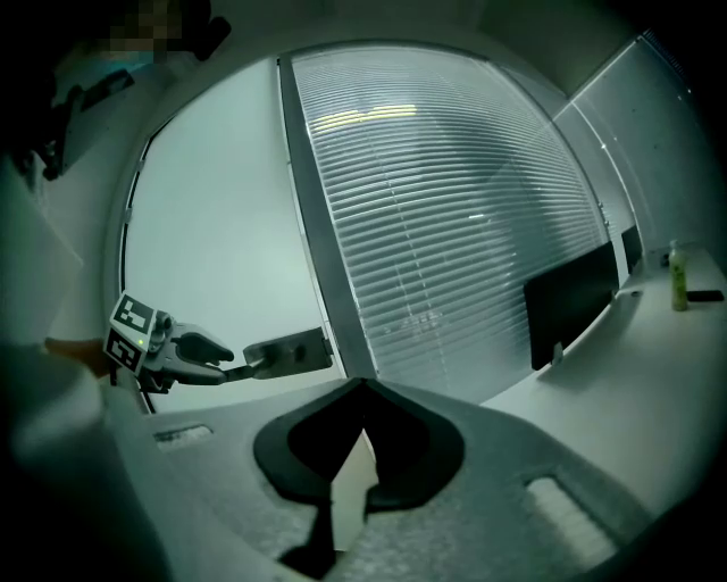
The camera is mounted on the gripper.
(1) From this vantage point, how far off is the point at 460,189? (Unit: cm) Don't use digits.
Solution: thirty-five centimetres
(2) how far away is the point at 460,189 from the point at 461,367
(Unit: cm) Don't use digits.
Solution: forty-two centimetres
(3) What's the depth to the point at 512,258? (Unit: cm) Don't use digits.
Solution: thirty-five centimetres
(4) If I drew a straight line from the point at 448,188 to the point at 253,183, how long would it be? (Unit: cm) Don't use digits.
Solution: forty-seven centimetres
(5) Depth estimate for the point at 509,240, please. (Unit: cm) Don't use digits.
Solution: thirty-five centimetres
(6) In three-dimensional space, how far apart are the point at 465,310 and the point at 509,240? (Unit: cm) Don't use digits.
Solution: twenty-three centimetres
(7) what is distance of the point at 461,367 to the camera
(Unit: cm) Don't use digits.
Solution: thirty-three centimetres
